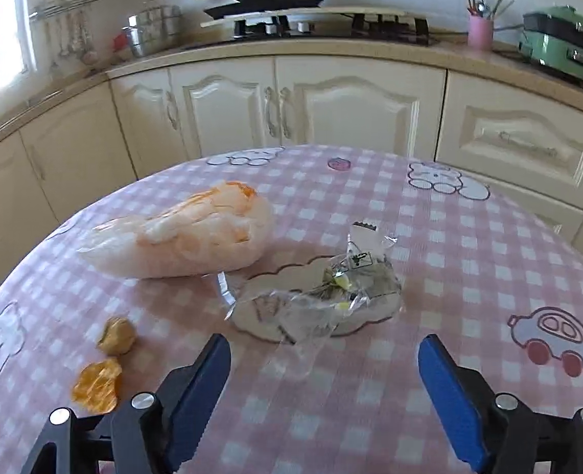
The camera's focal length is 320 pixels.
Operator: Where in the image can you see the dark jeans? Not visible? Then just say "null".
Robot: null
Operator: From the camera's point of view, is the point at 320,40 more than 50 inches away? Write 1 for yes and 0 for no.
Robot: 0
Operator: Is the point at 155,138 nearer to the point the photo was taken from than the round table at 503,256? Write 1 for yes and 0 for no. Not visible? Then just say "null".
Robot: 0
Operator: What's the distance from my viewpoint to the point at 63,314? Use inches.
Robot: About 7.1 inches
